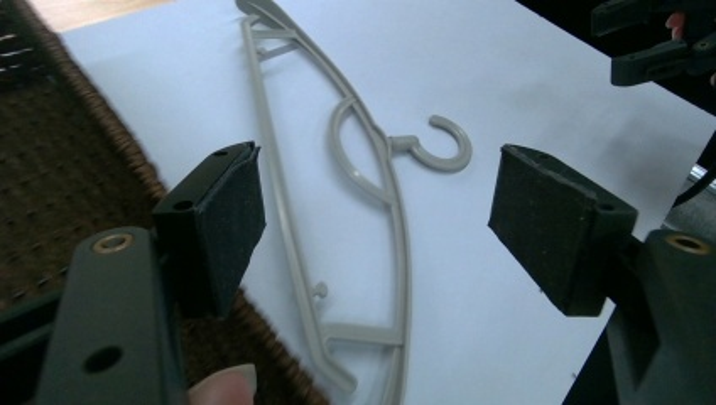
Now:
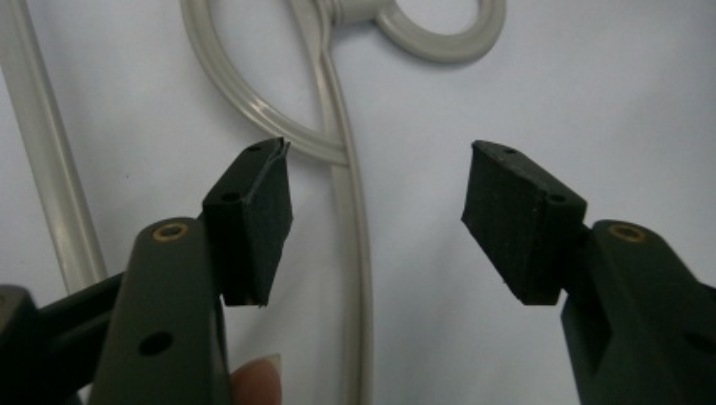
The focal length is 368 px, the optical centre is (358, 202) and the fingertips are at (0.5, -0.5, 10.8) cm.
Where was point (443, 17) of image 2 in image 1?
[442, 150]
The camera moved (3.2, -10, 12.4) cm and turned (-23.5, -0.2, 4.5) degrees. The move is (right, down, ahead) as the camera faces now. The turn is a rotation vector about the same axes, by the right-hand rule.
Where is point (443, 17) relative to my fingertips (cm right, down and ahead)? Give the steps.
Match in image 1: (442, 150)
Lens distortion: small
Corrected for the turn = (442, 150) rotated by (23.5, 0.2, -4.5) degrees = (446, -32)
Disparity in y = -32 - 17 = -49 px
Pixels from centre = -32 - 202 = -234 px
Depth = (focal length * move down - pixels from centre * move ahead) / disparity = (368 * (-10) - (-234) * 12.4) / (-49) = (-3680 - (-2901.6)) / (-49) = -778.4 / (-49) = 15.9 cm
Right of the camera = (x - centre x) * depth / focal length = (443 - 358) * 15.9 / 368 = 3.7 cm
Down from the camera = (y - centre y) * depth / focal length = (17 - 202) * 15.9 / 368 = -8.0 cm
From the fingertips = (right, down, depth) - fingertips = (3.7, -8.0, 15.9) - (0.5, -0.5, 10.8) = (3.2, -7.5, 5.1) cm
Between the fingers? no
